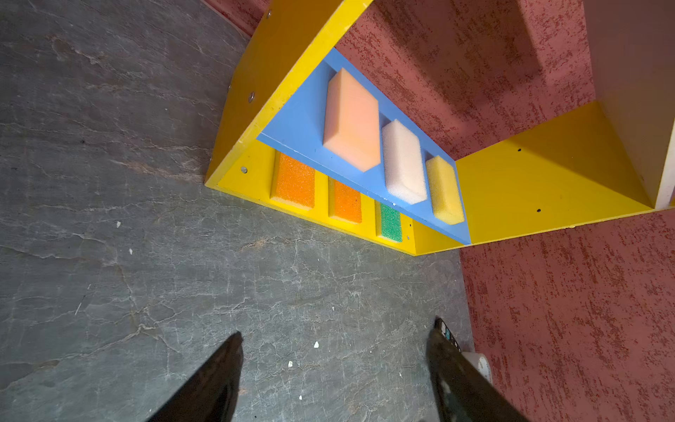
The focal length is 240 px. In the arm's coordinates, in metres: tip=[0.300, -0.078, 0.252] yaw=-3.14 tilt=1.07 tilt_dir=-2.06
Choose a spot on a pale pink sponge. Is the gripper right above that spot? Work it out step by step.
Pale pink sponge: at (404, 170)
Where the gripper would land: (184, 332)
Error right in the image ≈ 0.196 m
Error up in the image ≈ 0.194 m
Image right, in the arm's axes = (cos(yaw), sin(yaw)) = (cos(-3.14), sin(-3.14)) = (-1.000, -0.002)
Image up, in the arm's axes = (-sin(yaw), cos(yaw)) = (0.002, -1.000)
Move = error right × image right + error up × image up = 0.196 × (-1.000, -0.002) + 0.194 × (0.002, -1.000) = (-0.196, -0.194) m
Target = tip + move = (0.300, -0.078) + (-0.196, -0.194) = (0.104, -0.272) m
Distance to move = √((-0.196)² + (-0.194)²) = 0.276 m
Lined up (within 0.02 m)? 0.276 ≥ 0.02, so no
